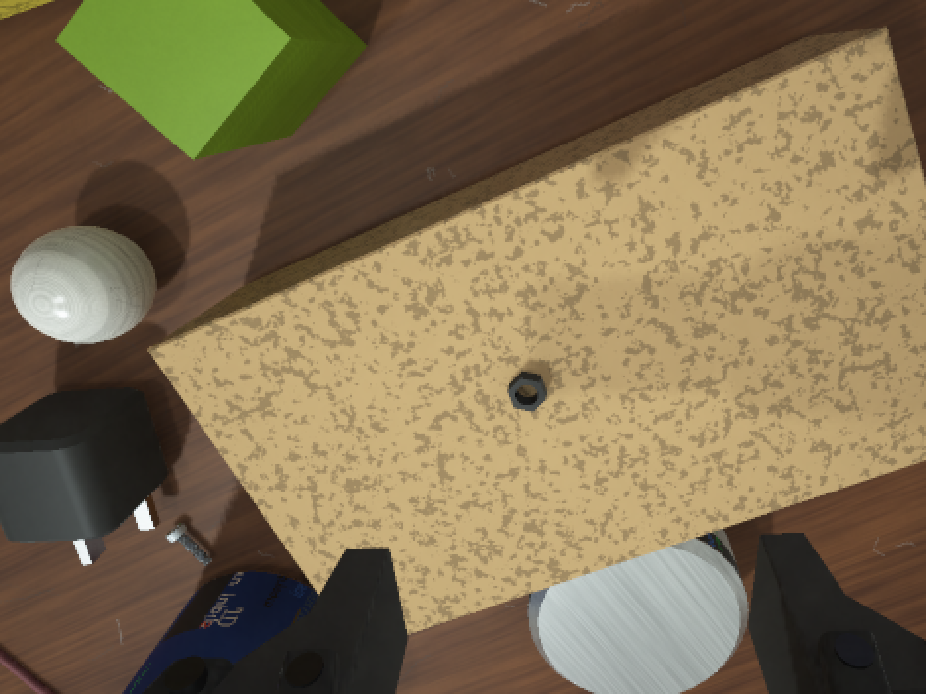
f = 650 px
From the wrist camera view, how far is the nut located at [523, 400] from the fingertips?
84mm
From the wrist camera view, how far is the block located at [209, 36] from the fingertips?
149mm
From the wrist camera view, how far is the box located at [649, 329] from the fingertips?
88mm
From the wrist camera view, how far is the charger located at [73, 468] from the fingertips?
202mm
From the wrist camera view, how far is the bolt located at [187, 543] from the fingertips?
238mm
